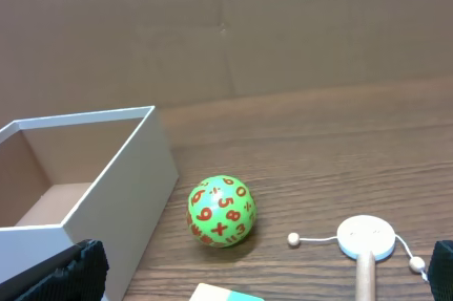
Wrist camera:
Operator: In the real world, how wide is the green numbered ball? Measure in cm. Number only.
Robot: 6.2
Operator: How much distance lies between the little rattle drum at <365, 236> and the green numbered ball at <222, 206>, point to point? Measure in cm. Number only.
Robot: 13.0
